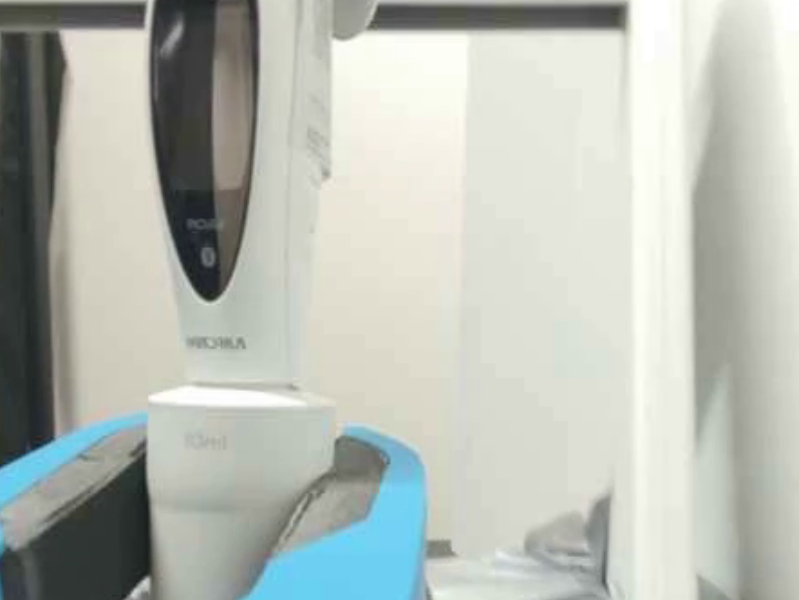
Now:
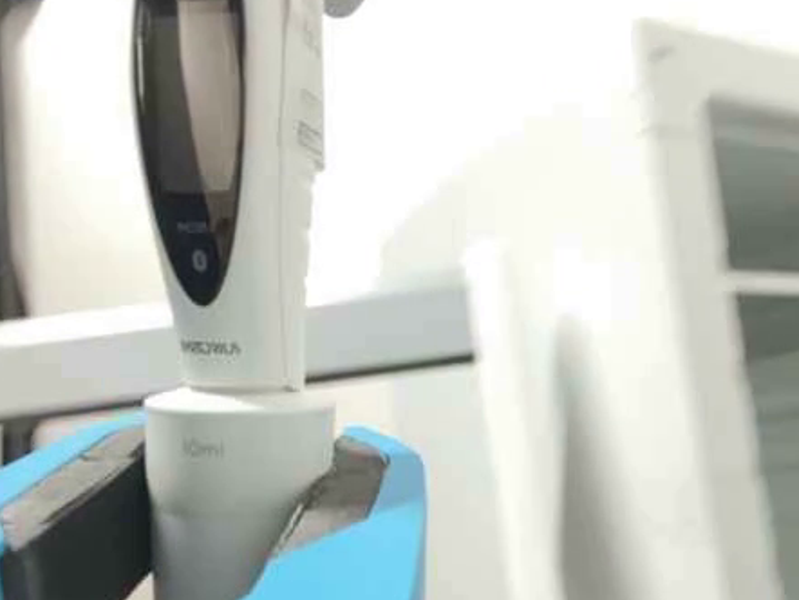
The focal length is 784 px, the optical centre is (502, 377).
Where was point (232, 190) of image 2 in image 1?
moved
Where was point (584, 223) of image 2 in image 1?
out of view
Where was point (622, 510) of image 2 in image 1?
[777, 250]
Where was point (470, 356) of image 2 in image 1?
[618, 15]
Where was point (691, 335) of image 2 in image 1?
out of view
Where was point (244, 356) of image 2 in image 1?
moved
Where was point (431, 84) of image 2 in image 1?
out of view
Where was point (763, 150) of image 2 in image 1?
out of view
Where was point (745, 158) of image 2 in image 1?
out of view
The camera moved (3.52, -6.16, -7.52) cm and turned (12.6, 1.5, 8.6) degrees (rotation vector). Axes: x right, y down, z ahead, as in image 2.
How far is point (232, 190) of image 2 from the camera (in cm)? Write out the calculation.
Same point in image 1: it moved, so can't triangulate
Depth ≈ 10.7 cm
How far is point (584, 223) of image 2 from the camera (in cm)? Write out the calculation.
Same point in image 1: out of view, so can't triangulate
Depth ≈ 40.3 cm
